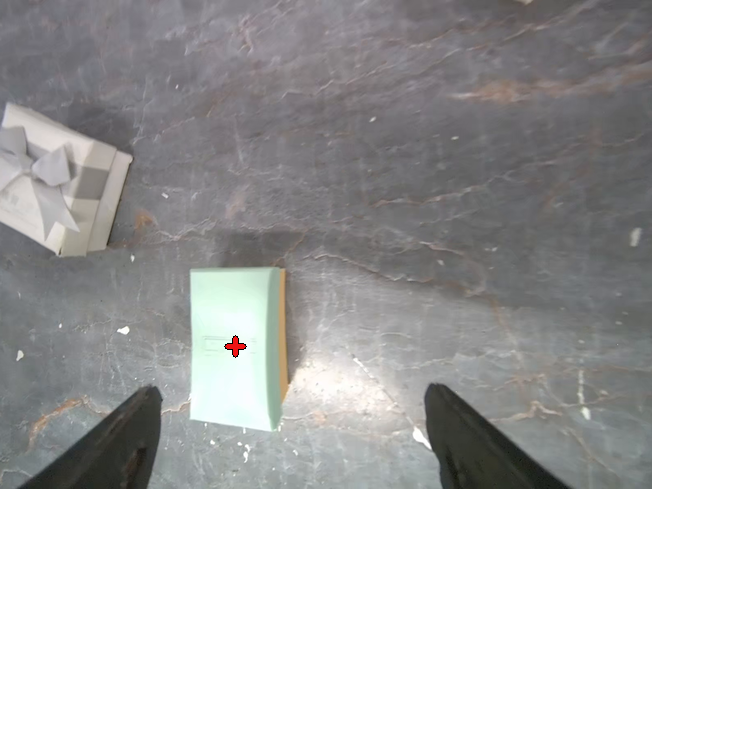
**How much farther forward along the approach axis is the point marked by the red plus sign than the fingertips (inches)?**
About 1.9 in.

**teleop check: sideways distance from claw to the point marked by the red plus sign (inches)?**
1.3 in to the left.

